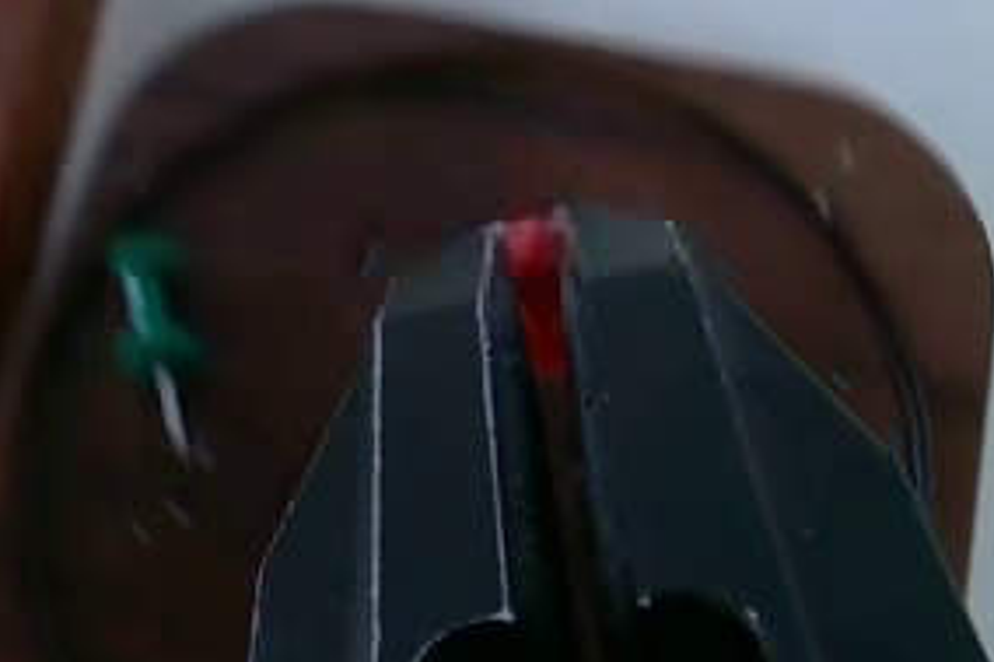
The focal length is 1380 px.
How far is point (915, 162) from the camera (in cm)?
14.2
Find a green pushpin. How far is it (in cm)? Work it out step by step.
Location: (155, 345)
Opposite edges: (150, 231), (163, 416)
Size in pixels = sqrt((163 - 150)**2 + (416 - 231)**2) = 185 px
True size ~ 1.9 cm
Distance from the camera = focal length * true size / size in pixels = 1380 * 1.9 / 185 = 14.2 cm
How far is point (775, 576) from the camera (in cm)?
6.2
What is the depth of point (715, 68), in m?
0.148
